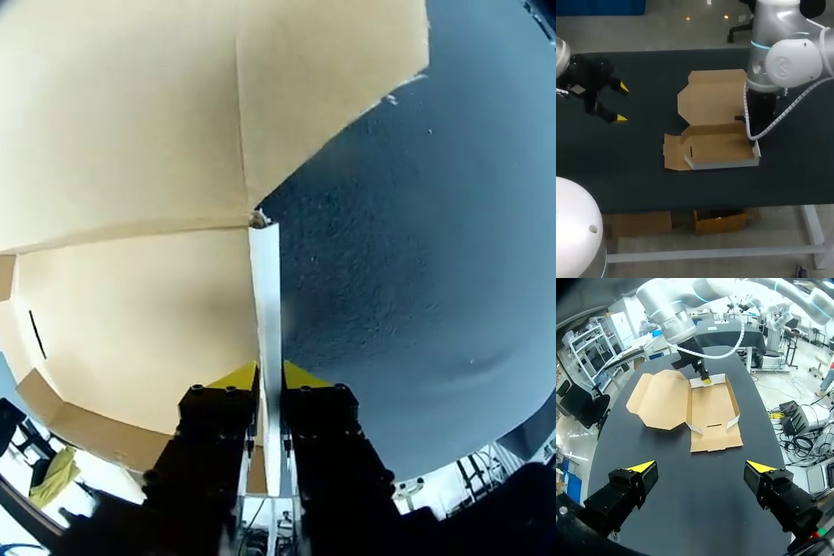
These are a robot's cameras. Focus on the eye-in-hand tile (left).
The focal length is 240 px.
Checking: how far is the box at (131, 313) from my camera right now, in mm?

111mm

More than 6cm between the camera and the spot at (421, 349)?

Yep

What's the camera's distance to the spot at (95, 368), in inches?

4.8in

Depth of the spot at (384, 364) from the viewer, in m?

0.118m

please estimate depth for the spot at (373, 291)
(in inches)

4.2in

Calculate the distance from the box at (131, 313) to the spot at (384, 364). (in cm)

13.9cm

